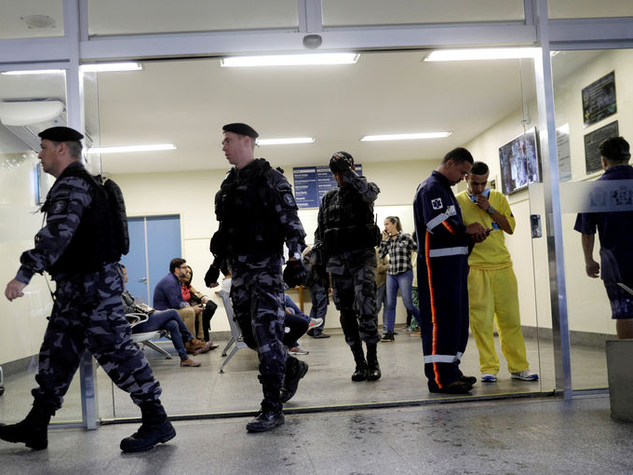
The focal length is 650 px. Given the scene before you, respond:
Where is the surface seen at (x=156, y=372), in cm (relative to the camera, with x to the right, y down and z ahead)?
(-159, 134, 647)

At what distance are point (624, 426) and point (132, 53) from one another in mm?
3287

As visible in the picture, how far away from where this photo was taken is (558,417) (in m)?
3.37

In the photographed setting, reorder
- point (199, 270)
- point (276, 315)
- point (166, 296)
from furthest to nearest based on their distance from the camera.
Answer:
point (199, 270), point (166, 296), point (276, 315)

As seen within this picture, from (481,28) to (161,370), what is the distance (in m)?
4.50

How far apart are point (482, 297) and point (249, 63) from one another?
10.2ft

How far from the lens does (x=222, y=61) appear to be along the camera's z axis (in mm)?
6096

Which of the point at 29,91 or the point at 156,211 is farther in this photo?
the point at 156,211

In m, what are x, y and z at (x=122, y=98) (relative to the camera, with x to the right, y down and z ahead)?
(-2.14, -1.53, 7.17)

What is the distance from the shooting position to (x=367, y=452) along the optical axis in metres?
2.84

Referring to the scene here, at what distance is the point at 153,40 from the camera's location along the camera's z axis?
3849 millimetres

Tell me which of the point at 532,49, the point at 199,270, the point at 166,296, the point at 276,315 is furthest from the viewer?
the point at 199,270

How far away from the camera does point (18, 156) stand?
3869mm

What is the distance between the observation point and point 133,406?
433 cm

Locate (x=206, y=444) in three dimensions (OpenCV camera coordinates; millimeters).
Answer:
(-531, 997, 3137)

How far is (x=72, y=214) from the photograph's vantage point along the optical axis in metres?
3.00

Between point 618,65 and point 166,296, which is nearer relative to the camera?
point 618,65

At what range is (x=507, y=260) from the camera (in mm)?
4639

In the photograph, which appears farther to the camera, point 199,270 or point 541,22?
point 199,270

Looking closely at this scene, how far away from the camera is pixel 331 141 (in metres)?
9.93

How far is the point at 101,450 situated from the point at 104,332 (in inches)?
22.7

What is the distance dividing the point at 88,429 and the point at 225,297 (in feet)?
11.3

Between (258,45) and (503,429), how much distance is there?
99.1 inches
